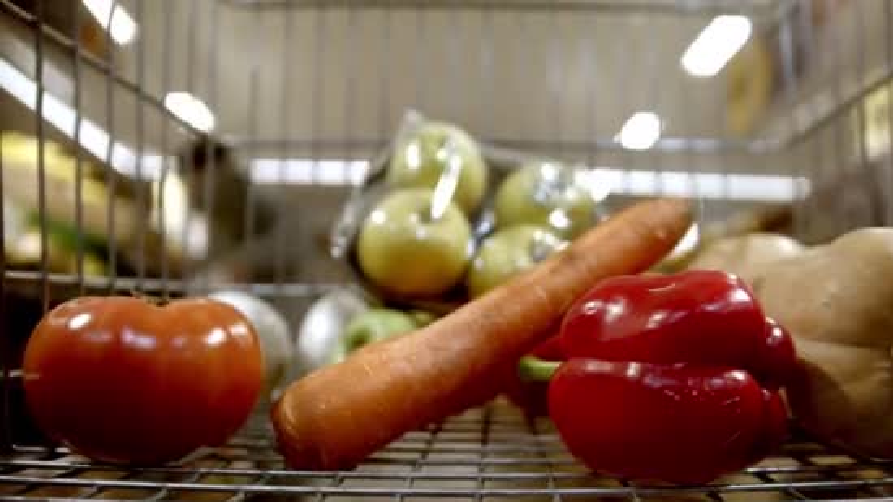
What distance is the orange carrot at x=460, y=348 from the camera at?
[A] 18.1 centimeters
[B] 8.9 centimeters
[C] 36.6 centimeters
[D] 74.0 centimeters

C

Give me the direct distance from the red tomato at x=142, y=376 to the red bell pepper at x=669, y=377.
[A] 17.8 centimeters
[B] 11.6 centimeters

A

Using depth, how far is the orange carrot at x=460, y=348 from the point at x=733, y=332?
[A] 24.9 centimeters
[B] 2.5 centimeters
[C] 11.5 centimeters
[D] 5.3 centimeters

C

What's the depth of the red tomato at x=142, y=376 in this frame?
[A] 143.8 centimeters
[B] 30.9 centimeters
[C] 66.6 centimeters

B

